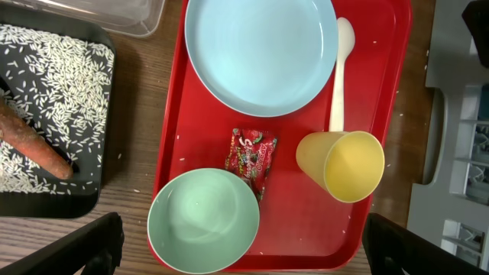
Along the tool's pointing axis, how far past the tip is the bowl at (204, 213)? I need it in centimeters. Round it. Spell it out.
seventeen centimetres

How much left-right adjustment before the fingers are lined up with the bowl at (204, 213)? I need it in centimeters. Round it. Spell it out.
left by five centimetres

